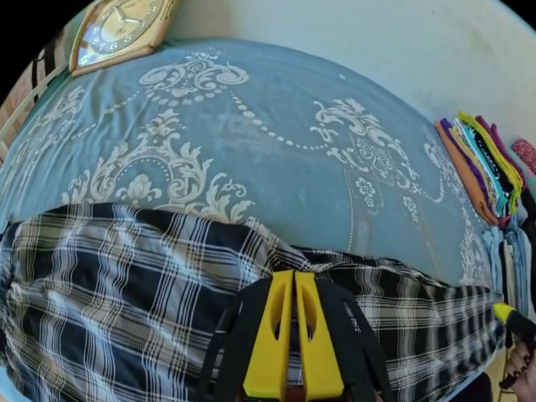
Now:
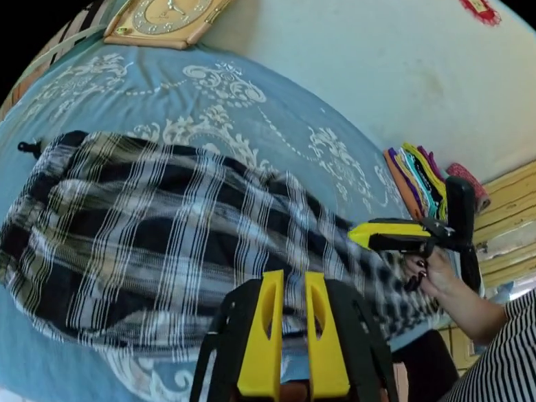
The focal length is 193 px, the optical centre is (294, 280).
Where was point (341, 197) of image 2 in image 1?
[363, 202]
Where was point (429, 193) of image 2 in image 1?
[497, 179]
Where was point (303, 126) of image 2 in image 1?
[306, 102]
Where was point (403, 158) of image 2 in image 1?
[460, 131]
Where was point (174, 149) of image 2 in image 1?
[93, 206]
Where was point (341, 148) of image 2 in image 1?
[370, 124]
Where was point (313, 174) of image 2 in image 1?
[312, 171]
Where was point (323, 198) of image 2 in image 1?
[326, 209]
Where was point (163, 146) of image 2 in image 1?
[84, 206]
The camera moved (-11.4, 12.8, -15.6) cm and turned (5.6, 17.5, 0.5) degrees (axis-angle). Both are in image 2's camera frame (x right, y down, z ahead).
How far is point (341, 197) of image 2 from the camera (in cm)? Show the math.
Match in image 1: (363, 202)
Lens distortion: too large to triangulate
Depth ≈ 51.4 cm
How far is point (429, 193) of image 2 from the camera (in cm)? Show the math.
Match in image 1: (497, 179)
Lens distortion: too large to triangulate
Depth ≈ 85.5 cm
